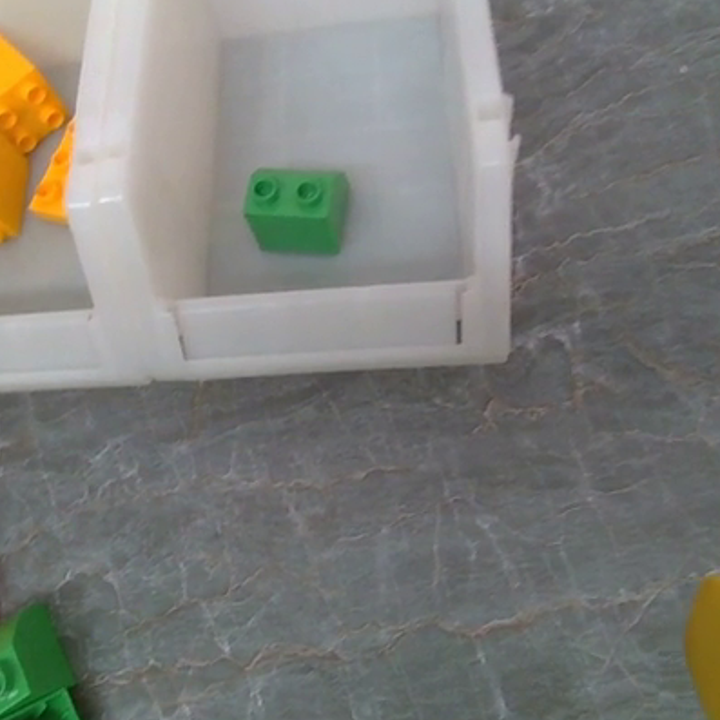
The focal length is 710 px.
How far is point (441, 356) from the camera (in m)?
0.224
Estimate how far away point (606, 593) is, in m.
0.222
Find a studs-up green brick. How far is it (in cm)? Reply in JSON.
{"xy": [296, 211], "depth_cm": 25.3}
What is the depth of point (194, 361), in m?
0.234
